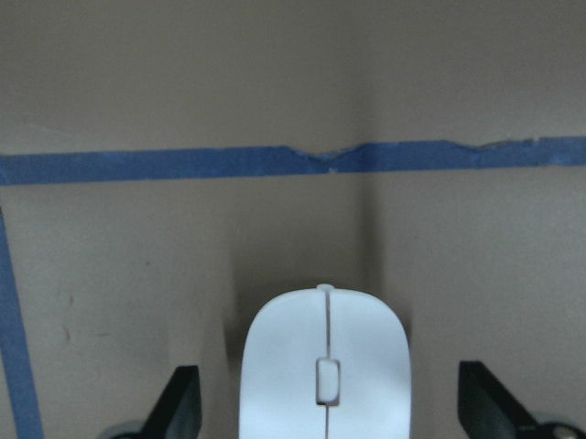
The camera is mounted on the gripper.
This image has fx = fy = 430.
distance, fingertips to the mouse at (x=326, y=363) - 23 millimetres
